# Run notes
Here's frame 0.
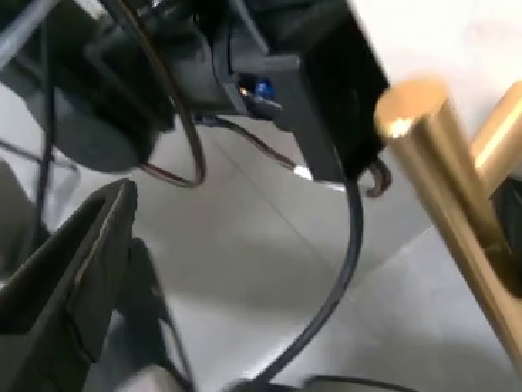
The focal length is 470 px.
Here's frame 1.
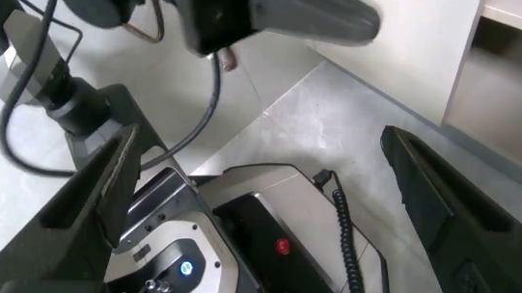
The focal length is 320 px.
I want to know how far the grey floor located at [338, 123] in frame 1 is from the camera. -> About 93.2 centimeters
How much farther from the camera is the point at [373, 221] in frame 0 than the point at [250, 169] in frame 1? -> 11.8 centimeters
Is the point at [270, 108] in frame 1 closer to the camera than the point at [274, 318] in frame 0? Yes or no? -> No
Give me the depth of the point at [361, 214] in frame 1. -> About 80.6 centimeters
